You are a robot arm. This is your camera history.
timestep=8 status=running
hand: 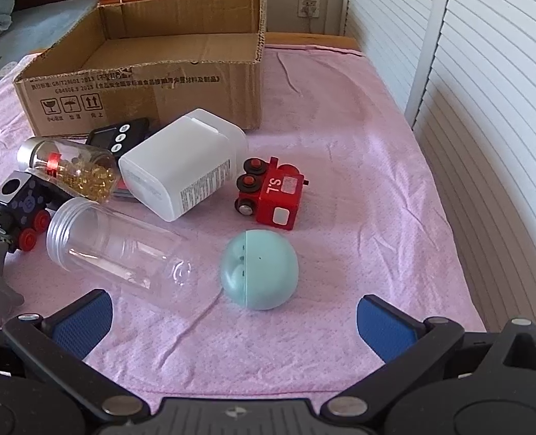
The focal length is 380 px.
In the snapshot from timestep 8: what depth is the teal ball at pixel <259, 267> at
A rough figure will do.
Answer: 24 centimetres.
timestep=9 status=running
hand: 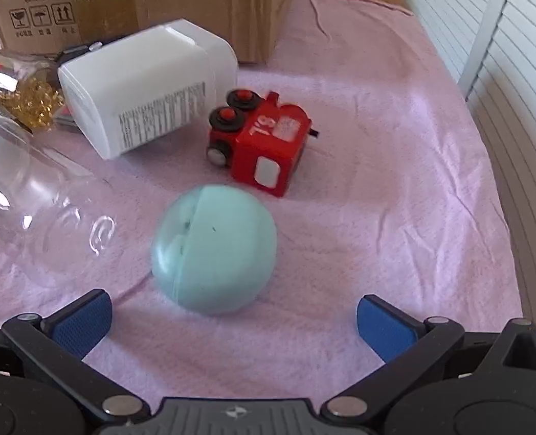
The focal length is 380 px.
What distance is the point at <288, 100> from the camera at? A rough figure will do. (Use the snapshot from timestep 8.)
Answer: 42 centimetres.
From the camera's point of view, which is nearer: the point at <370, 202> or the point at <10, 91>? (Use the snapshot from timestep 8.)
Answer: The point at <370, 202>.
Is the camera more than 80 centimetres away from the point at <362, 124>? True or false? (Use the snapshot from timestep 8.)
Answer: False.
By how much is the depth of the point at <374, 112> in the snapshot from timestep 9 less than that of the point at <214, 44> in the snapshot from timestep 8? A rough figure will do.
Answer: 24 centimetres.
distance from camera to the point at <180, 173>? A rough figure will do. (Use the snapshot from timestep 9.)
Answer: 20 centimetres.
